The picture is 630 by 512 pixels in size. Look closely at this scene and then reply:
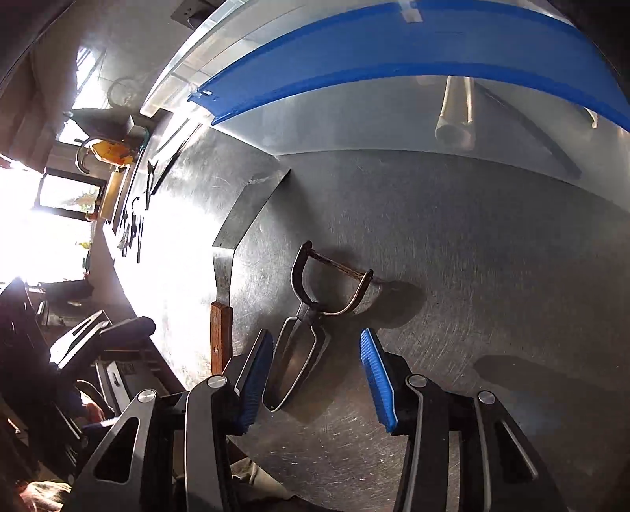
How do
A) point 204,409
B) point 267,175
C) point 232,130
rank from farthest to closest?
point 267,175
point 232,130
point 204,409

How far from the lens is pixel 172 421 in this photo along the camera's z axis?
64mm

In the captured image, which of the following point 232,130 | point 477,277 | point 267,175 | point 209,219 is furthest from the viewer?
point 209,219

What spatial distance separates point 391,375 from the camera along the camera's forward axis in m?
0.084

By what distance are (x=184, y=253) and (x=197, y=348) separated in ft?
0.464

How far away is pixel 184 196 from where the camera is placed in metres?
0.355

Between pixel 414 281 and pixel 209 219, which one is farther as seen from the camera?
pixel 209 219

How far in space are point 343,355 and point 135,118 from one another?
116.5 cm

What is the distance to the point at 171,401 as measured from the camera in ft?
0.236

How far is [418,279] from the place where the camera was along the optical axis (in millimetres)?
148

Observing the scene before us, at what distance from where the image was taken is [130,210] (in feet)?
1.997

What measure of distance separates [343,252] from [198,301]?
0.210m

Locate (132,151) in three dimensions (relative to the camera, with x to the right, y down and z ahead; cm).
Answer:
(-95.7, -66.1, 88.3)

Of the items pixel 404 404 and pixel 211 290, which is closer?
pixel 404 404

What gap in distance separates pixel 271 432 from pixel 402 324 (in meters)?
0.170

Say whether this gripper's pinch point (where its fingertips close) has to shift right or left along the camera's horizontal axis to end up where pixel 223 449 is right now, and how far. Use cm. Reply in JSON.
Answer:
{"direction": "left", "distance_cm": 2.6}

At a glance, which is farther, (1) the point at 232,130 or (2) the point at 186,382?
(2) the point at 186,382

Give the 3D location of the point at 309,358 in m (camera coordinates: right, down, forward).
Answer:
(-0.003, 0.064, 0.183)

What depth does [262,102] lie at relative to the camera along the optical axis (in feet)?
0.421

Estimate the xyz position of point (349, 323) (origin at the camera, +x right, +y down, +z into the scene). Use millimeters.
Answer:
(26, 34, 173)

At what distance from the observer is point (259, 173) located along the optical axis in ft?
0.811

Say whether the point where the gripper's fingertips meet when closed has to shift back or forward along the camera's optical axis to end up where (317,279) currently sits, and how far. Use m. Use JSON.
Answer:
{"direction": "forward", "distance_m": 0.063}

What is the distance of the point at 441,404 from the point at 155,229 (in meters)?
0.533

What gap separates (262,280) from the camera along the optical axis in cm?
22.6

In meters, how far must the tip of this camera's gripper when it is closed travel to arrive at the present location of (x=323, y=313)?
0.051

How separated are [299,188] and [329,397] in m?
0.182

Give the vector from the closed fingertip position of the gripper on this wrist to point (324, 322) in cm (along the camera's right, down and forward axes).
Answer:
(0.7, -0.1, 5.6)
